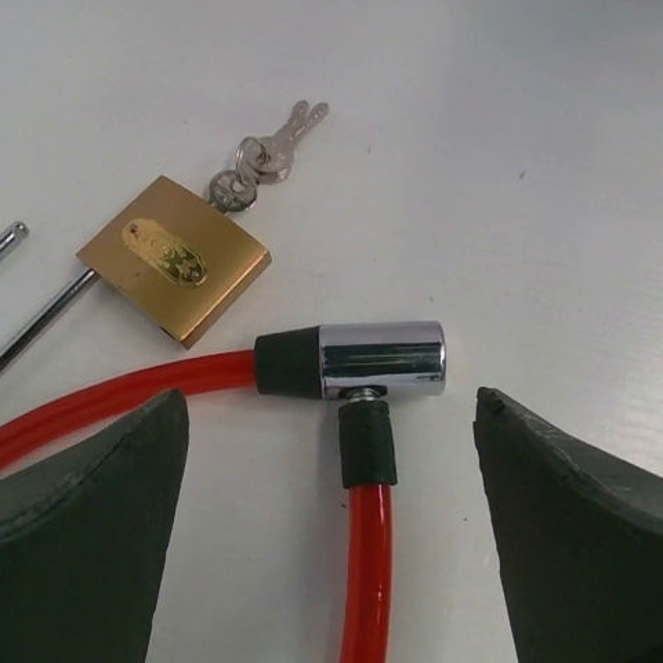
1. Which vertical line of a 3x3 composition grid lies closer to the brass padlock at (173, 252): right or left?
Left
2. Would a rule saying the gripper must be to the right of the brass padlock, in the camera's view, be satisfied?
Yes
